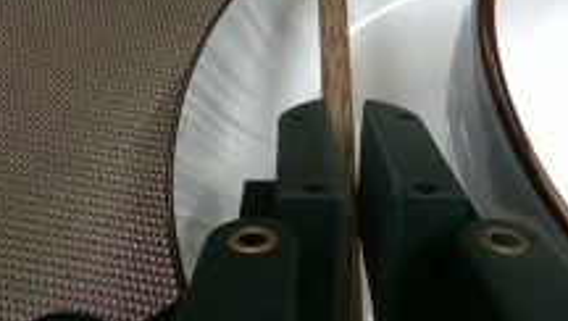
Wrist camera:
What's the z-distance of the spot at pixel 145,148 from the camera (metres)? The depth of the spot at pixel 145,148 is 0.160 metres.
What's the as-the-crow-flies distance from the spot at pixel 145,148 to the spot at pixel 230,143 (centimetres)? Measured point to point, the spot at pixel 145,148 and the spot at pixel 230,143 are 3.3 centimetres apart.
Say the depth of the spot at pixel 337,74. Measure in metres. From the lens, the spot at pixel 337,74 is about 0.108 metres away.
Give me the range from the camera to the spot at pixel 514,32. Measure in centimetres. The distance between the lens and the spot at pixel 514,32 is 11.9 centimetres.
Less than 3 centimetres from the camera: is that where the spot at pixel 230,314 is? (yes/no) no
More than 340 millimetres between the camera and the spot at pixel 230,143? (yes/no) no
